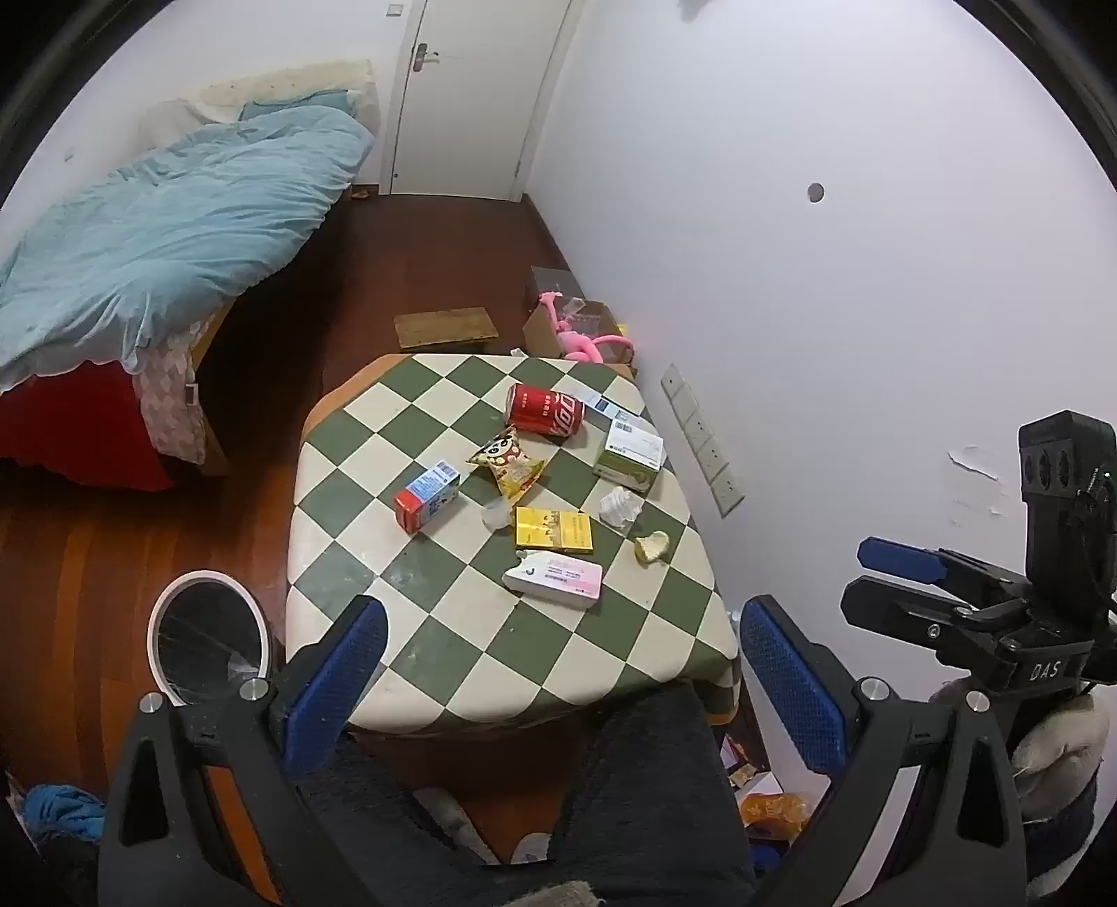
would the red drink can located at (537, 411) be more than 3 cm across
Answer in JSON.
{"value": true}

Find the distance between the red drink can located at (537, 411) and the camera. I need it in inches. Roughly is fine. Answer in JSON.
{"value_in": 24}

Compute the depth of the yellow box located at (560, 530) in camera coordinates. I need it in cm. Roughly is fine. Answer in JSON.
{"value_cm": 55}

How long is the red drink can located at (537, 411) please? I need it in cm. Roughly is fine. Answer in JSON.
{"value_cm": 11}

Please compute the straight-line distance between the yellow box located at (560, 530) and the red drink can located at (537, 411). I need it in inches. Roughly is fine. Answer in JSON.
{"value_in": 7}

